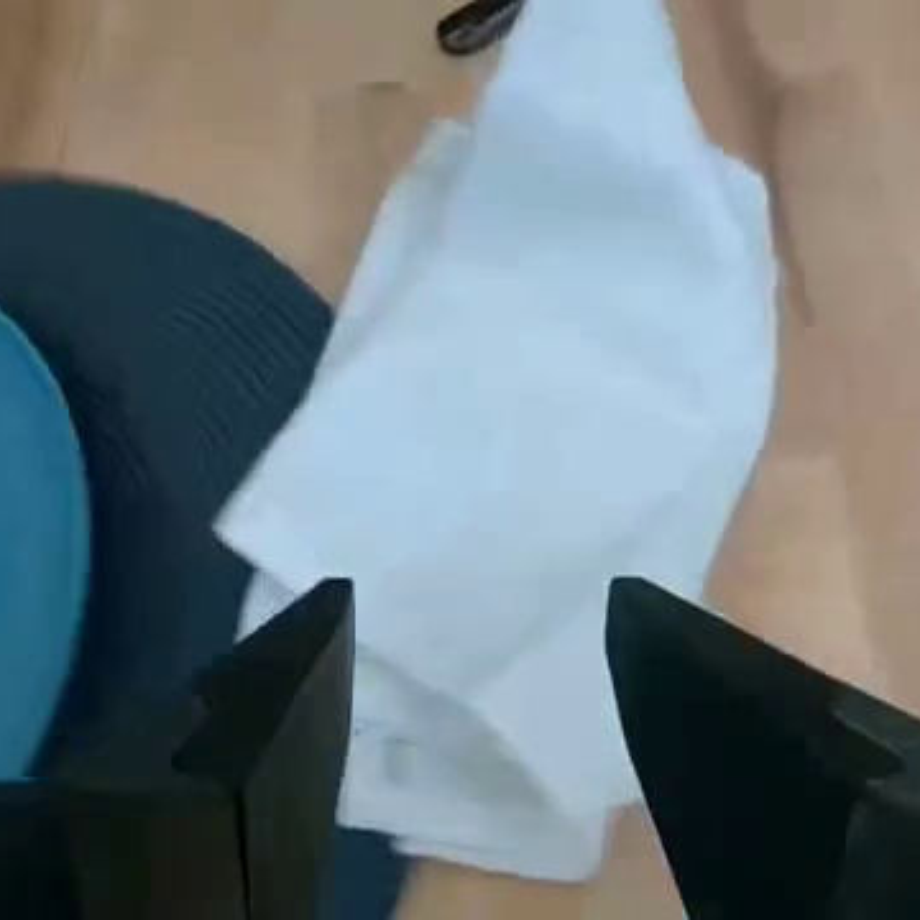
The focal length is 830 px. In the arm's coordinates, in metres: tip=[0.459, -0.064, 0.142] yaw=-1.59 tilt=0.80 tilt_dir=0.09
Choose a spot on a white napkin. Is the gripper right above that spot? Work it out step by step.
White napkin: at (507, 461)
Where the gripper would land: (486, 730)
Error right in the picture ≈ 0.010 m
Error up in the picture ≈ 0.077 m
Picture right, in the arm's axes = (cos(yaw), sin(yaw)) = (cos(-1.59), sin(-1.59)) = (-0.019, -1.000)
Picture up, in the arm's axes = (-sin(yaw), cos(yaw)) = (1.000, -0.019)
Move = error right * picture right + error up * picture up = 0.010 * (-0.019, -1.000) + 0.077 * (1.000, -0.019) = (0.077, -0.011) m
Target = tip + move = (0.459, -0.064) + (0.077, -0.011) = (0.536, -0.075) m
Length of the move = sqrt(0.077^2 + (-0.011)^2) = 0.078 m
Lined up (within 0.02 m)? 0.078 >= 0.02, so no
